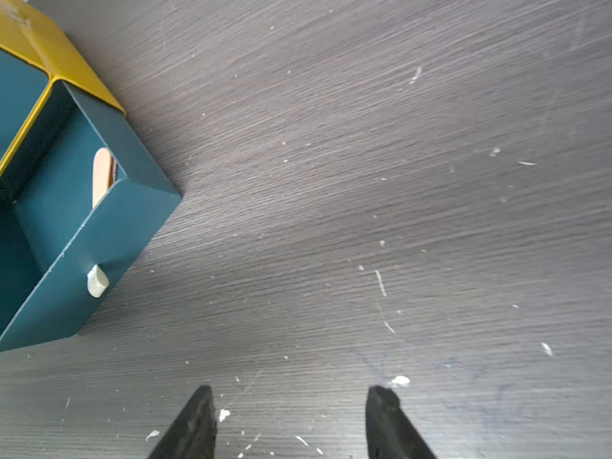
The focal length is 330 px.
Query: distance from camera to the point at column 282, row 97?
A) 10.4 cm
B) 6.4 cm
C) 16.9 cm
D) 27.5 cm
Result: D) 27.5 cm
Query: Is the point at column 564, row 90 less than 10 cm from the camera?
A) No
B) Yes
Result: A) No
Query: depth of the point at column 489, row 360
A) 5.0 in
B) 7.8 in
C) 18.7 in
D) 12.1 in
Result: B) 7.8 in
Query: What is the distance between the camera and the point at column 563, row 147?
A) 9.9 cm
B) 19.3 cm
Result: B) 19.3 cm
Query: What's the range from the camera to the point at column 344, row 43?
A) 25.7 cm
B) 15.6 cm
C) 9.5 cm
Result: A) 25.7 cm
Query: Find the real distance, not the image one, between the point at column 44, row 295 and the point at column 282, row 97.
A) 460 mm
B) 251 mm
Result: B) 251 mm
